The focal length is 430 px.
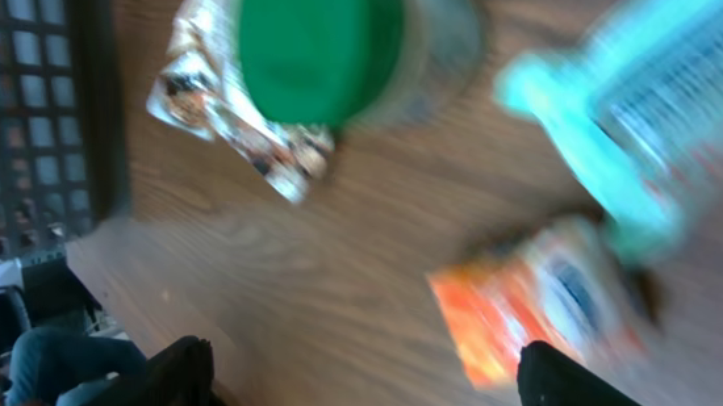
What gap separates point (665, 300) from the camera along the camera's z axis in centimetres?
15.4

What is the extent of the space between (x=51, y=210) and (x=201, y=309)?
0.584ft

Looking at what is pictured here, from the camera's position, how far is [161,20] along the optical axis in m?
0.367

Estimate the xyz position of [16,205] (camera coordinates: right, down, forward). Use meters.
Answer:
(-0.317, 0.002, 0.398)

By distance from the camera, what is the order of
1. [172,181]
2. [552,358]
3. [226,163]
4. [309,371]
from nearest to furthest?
[552,358] < [309,371] < [226,163] < [172,181]

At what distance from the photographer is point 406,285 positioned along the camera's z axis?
0.777ft

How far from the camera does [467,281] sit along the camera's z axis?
0.585 ft

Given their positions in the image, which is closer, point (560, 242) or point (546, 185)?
point (560, 242)

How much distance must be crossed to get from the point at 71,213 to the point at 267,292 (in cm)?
25.3

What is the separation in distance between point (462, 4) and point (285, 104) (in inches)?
3.16

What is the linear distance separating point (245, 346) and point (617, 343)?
30.0cm

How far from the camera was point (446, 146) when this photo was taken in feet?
0.674

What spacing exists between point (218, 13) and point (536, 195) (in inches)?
8.84

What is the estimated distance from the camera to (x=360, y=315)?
0.871ft

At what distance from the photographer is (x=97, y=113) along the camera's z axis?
435 millimetres

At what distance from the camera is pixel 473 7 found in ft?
0.572

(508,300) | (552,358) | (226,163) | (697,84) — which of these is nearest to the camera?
(552,358)

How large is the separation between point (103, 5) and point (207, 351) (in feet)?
1.493

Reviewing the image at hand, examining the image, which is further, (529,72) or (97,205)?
(97,205)

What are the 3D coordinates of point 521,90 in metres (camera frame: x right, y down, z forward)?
(0.055, -0.039, 0.146)

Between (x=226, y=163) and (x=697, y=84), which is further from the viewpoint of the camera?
(x=226, y=163)

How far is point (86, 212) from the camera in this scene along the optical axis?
448 mm

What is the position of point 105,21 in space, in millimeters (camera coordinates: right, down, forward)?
(-252, -179, 426)
